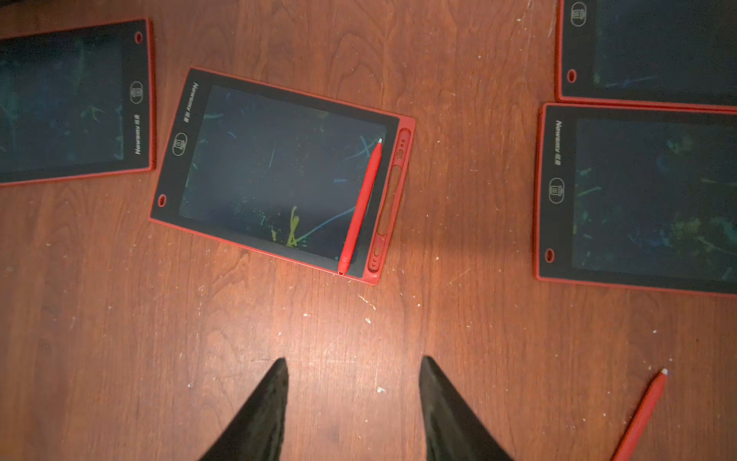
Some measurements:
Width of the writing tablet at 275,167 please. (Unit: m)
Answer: 0.142
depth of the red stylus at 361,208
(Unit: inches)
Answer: 9.1
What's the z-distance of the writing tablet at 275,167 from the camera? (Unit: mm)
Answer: 238
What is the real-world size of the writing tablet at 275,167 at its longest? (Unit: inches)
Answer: 8.8
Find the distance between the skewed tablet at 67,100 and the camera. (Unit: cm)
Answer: 24.5
